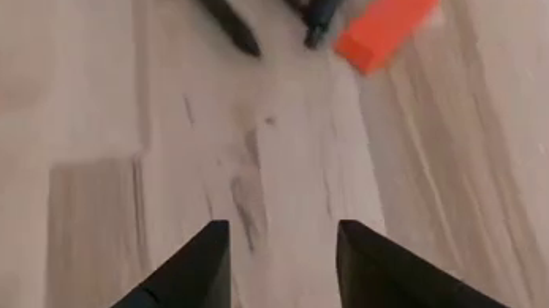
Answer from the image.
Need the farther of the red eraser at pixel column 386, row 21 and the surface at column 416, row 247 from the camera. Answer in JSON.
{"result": "red eraser at pixel column 386, row 21"}

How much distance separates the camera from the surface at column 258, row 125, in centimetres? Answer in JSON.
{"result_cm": 21.0}

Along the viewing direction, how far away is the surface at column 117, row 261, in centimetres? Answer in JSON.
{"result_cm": 19.1}

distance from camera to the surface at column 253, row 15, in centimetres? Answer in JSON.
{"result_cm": 23.0}

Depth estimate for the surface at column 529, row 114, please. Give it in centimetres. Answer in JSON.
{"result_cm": 20.8}

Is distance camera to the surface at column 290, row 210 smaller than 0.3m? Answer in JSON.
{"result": true}

